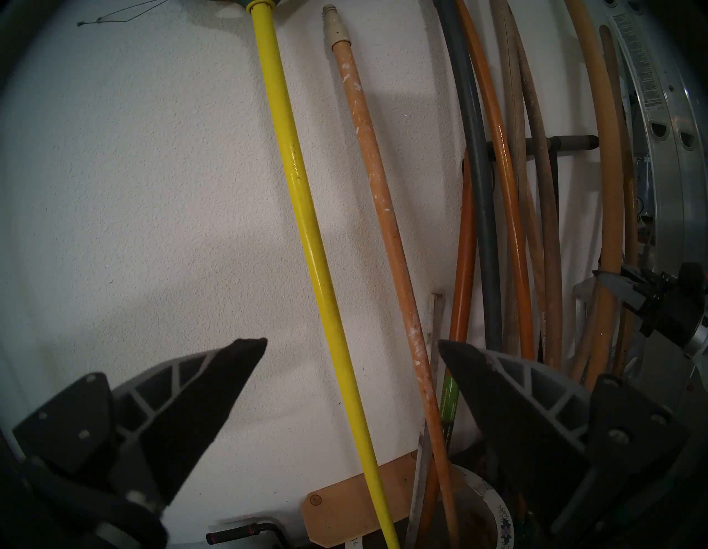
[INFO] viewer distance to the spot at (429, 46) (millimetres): 391
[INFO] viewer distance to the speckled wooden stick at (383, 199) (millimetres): 341
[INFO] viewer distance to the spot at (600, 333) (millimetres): 371
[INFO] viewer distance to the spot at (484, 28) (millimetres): 410
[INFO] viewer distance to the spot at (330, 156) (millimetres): 391
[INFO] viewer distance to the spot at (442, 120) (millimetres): 435
